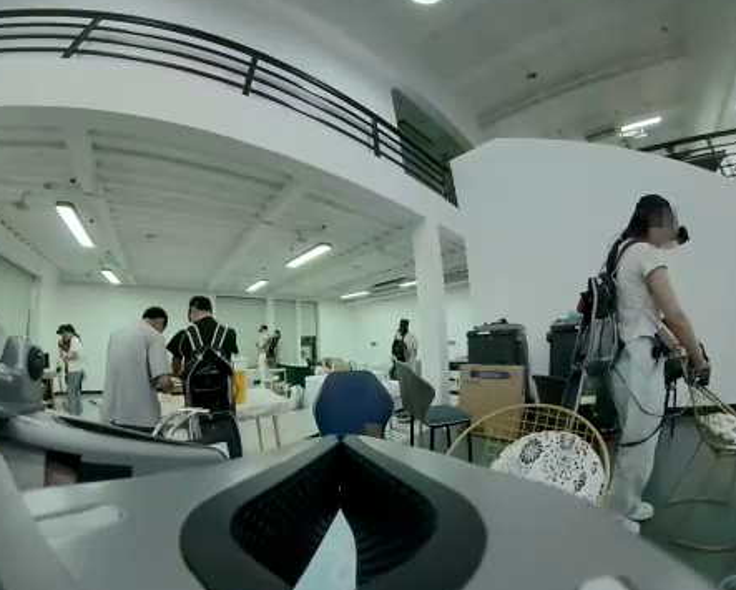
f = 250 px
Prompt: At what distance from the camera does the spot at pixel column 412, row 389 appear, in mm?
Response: around 1565 millimetres

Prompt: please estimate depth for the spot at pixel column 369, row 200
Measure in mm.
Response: around 2373 millimetres

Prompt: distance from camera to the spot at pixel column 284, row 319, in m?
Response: around 5.125 metres

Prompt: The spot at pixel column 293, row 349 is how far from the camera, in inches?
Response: around 199.7 inches

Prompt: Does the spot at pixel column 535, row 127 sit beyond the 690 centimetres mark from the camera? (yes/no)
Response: no

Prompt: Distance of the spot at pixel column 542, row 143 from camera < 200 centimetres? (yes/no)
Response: no

